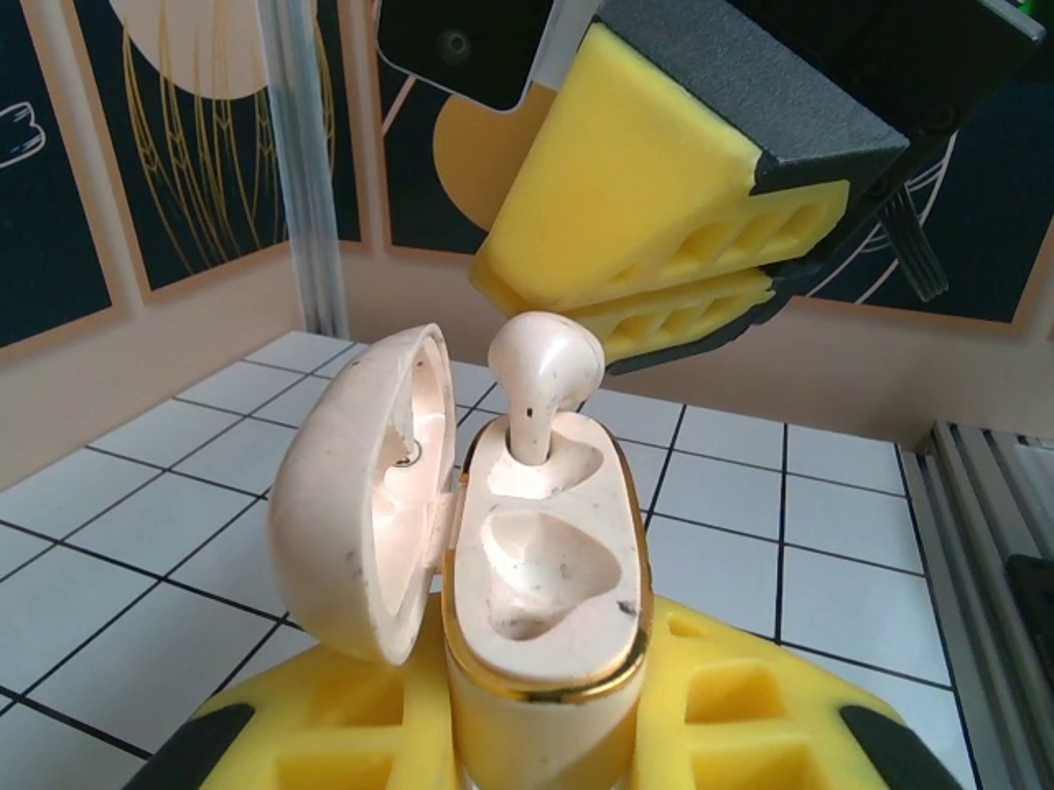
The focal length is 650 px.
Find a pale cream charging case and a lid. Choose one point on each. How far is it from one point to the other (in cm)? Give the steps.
Pale cream charging case: pixel (536, 547), depth ≈ 7.6 cm
Lid: pixel (359, 519), depth ≈ 6.2 cm
Offset in the image plane ≈ 1.8 cm
Depth offset = 7.6 - 6.2 = 1.4 cm
Total distance = sqrt(offset in the image plane^2 + depth offset^2) = sqrt(1.8^2 + 1.4^2) = 2.3 cm
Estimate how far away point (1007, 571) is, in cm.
46.7
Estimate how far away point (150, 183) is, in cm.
60.6
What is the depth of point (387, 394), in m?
0.073
